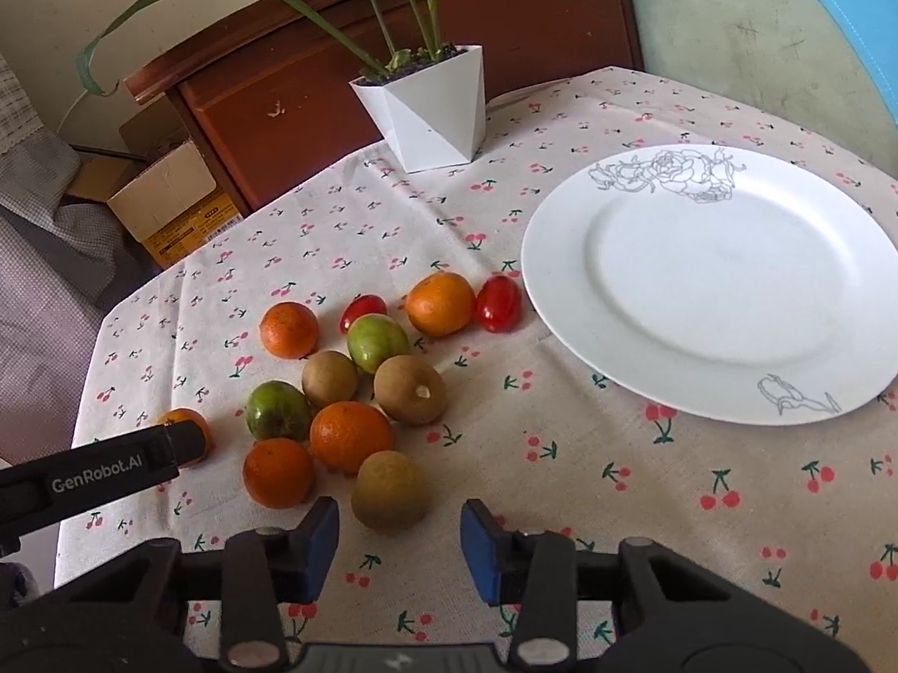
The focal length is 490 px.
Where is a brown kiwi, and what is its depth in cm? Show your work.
Pixel: (409, 389)
Opposite edges: (373, 390), (446, 390)
Span in the image = 446 - 373 = 73 px
Physical span ≈ 2.9 cm
Depth = focal length · physical span / span in the image = 490 · 2.9 / 73 = 19.5 cm
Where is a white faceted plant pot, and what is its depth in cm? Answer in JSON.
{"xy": [428, 114], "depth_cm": 31.6}
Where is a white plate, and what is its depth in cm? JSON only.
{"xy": [721, 281], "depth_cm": 18.9}
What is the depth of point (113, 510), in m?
0.239
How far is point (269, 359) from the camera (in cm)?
27.5
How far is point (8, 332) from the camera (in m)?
0.420
